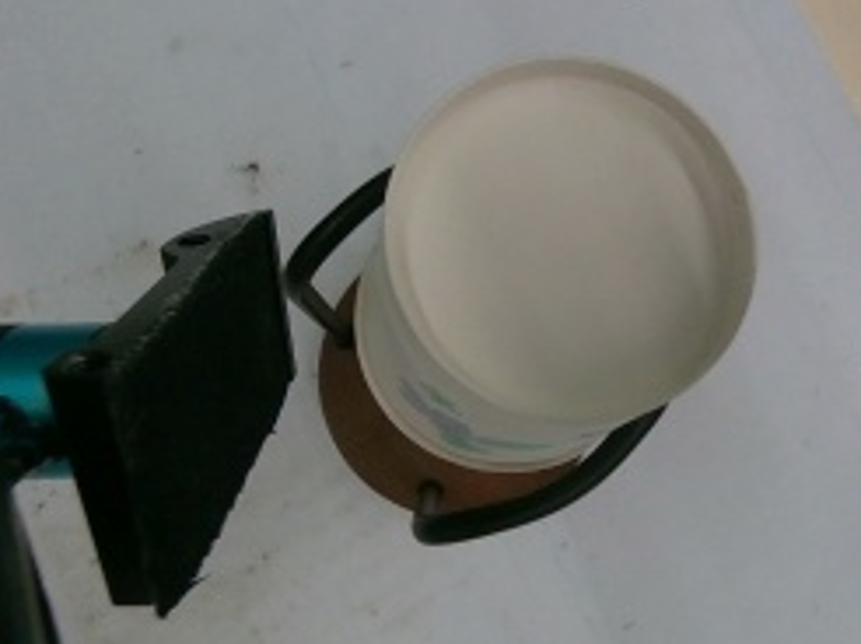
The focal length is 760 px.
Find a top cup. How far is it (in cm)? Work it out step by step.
Location: (568, 246)
Edge pixels: (446, 103), (637, 417)
Size in pixels = √((637 − 446)² + (417 − 103)²) = 368 px
Real size ≈ 5.5 cm
Depth = focal length × real size ÷ size in pixels = 760 × 5.5 ÷ 368 = 11.4 cm
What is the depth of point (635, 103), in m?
0.118
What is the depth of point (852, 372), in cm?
31.2
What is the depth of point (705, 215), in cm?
11.8
